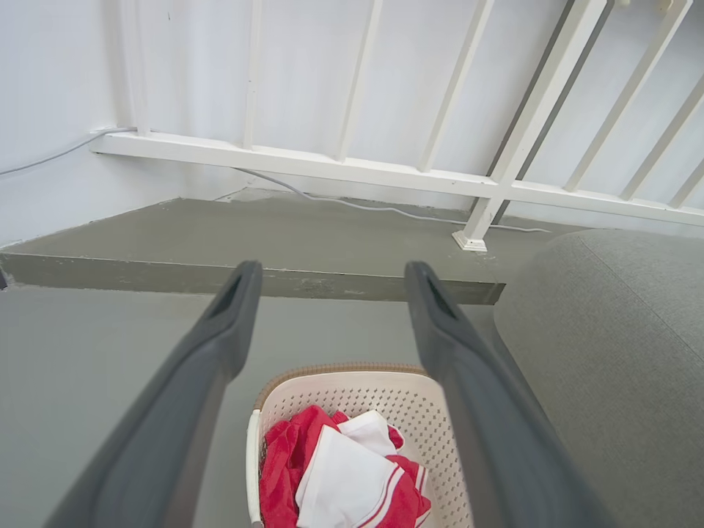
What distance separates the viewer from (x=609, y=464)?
18.02 inches

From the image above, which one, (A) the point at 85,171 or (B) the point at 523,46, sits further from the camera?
(B) the point at 523,46

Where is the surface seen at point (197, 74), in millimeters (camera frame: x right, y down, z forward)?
(-320, -395, 704)

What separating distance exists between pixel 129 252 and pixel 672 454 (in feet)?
2.738

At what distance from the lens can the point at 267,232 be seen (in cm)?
80.6

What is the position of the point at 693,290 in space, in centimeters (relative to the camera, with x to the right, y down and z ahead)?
(43.4, 3.4, 47.8)

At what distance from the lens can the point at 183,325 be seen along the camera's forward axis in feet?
2.116

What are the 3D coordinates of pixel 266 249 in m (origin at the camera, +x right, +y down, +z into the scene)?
(-0.183, -0.031, 0.756)

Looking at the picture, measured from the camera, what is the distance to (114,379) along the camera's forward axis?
0.534 metres

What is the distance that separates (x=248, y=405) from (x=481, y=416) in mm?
562

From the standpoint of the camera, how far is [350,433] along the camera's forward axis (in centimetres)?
50.5

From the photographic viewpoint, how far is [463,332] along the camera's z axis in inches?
3.15

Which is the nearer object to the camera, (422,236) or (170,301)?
(170,301)

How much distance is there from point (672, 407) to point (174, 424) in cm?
52.9

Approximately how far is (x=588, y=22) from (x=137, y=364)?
1.009m

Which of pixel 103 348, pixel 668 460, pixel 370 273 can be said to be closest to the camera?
pixel 668 460

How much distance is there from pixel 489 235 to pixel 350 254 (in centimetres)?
46.0

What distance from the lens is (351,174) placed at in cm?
75.7

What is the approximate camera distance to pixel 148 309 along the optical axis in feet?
2.133

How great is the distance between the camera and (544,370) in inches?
22.43

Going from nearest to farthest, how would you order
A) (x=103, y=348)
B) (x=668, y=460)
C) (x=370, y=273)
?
1. (x=668, y=460)
2. (x=103, y=348)
3. (x=370, y=273)

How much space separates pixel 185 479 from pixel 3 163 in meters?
0.714

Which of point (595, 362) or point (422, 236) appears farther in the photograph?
point (422, 236)
